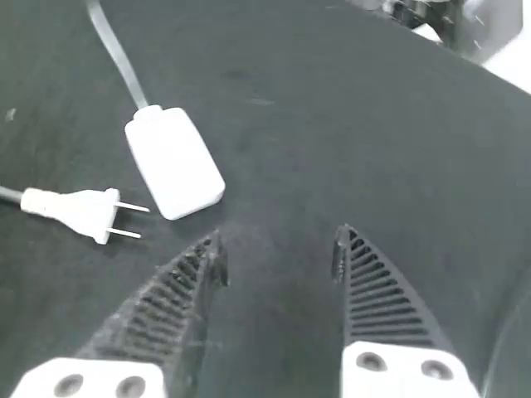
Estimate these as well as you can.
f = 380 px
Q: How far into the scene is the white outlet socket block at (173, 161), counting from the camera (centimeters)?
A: I'd estimate 17.5 cm.
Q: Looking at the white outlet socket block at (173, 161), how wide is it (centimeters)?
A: The white outlet socket block at (173, 161): about 3.3 cm.
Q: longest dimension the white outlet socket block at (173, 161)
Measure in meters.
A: Approximately 0.056 m.
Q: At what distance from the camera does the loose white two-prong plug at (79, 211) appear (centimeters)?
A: I'd estimate 16.7 cm.
